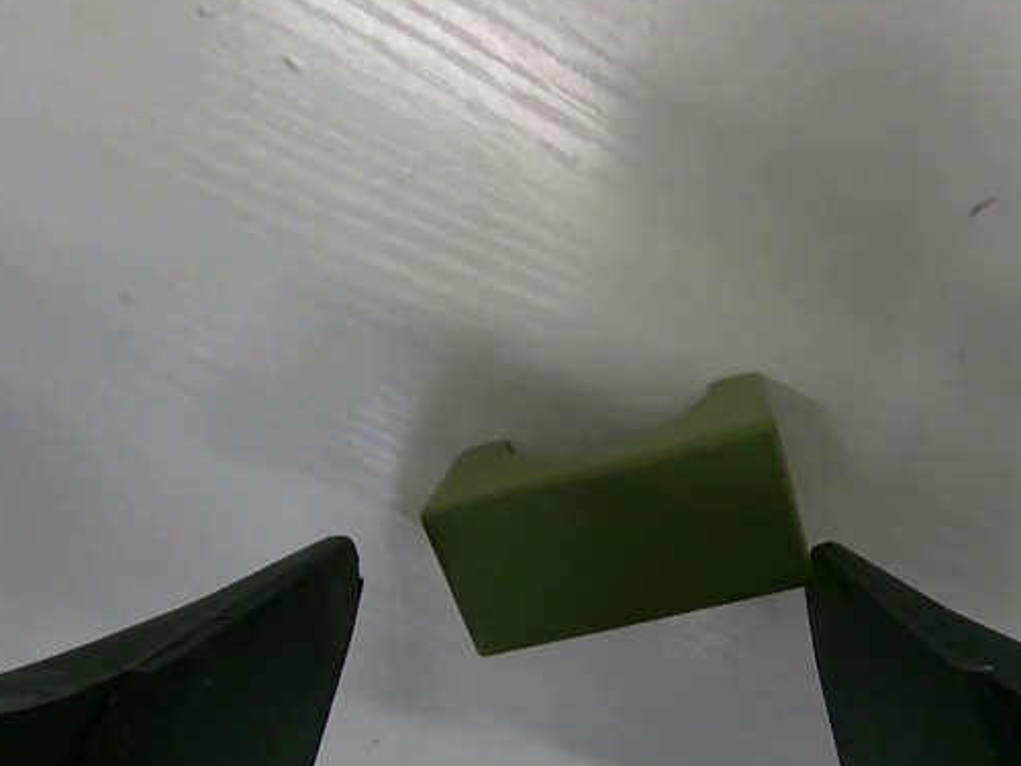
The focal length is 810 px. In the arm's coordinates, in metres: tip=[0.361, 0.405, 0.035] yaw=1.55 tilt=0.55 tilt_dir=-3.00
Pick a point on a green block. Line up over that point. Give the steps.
Green block: pixel (676, 521)
Spot straight below the gripper: (578, 558)
Error right in the image ≈ 0.019 m
Error up in the image ≈ 0.015 m
Image right, in the arm's axes = (cos(yaw), sin(yaw)) = (cos(1.55), sin(1.55)) = (0.021, 1.000)
Image up, in the arm's axes = (-sin(yaw), cos(yaw)) = (-1.000, 0.021)
Move = error right × image right + error up × image up = 0.019 × (0.021, 1.000) + 0.015 × (-1.000, 0.021) = (-0.015, 0.019) m
Goal = tip + move = (0.361, 0.405) + (-0.015, 0.019) = (0.346, 0.424) m
Length of the move = √((-0.015)² + 0.019²) = 0.024 m
Already lined up (within 0.02 m)? 0.024 ≥ 0.02, so no
